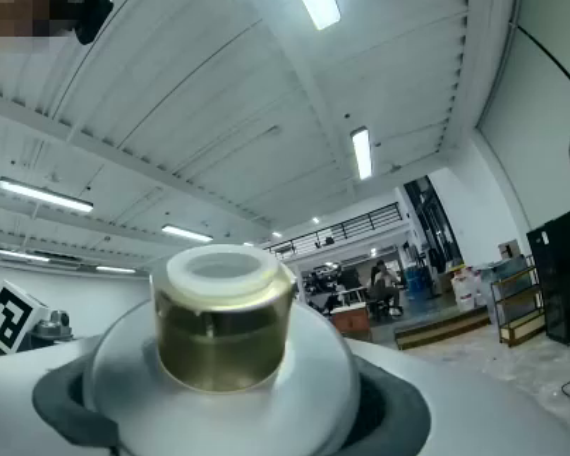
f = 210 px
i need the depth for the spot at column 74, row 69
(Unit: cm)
Looks like 86.6 cm.

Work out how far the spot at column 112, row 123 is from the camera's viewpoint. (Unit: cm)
145.5 cm, roughly.

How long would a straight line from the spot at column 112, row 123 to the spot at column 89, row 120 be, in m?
My estimate is 0.223 m.

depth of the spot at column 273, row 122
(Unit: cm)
Around 219.0 cm.

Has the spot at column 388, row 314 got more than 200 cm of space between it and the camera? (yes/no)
Yes

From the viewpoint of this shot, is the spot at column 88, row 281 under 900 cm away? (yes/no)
Yes

